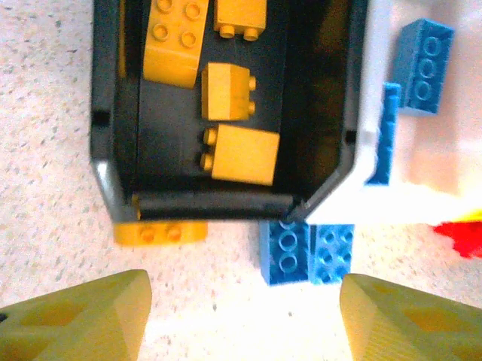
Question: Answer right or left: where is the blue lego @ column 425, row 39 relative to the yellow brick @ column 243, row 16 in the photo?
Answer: right

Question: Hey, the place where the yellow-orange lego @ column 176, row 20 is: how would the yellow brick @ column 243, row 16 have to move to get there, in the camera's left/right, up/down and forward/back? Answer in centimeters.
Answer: 4 cm to the left, 1 cm down, 1 cm back

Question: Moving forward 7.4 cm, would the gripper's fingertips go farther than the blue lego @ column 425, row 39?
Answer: no

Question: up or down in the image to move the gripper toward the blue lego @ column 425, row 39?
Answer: up

